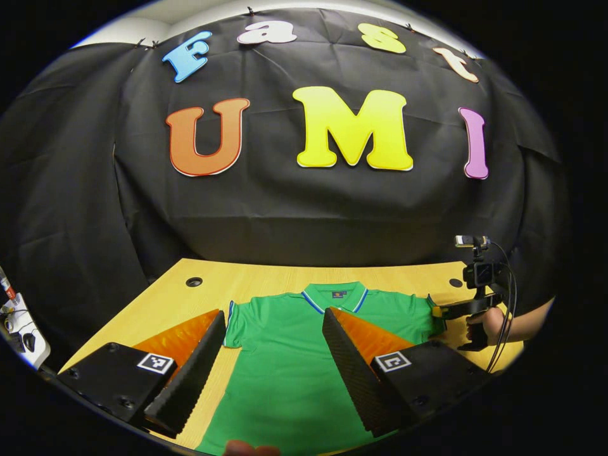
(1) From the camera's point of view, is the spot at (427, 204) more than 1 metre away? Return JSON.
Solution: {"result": false}
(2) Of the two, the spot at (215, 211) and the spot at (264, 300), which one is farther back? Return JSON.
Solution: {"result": "spot at (215, 211)"}
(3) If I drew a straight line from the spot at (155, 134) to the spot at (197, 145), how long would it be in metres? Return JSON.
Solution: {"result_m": 0.198}
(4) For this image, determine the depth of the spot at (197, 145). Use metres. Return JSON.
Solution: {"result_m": 0.535}
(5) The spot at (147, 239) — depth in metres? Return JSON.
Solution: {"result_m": 0.607}
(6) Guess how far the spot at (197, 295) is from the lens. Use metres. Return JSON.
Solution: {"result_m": 0.446}
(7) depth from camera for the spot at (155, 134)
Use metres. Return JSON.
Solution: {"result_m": 0.500}
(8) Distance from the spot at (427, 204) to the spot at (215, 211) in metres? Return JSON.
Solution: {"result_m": 0.663}
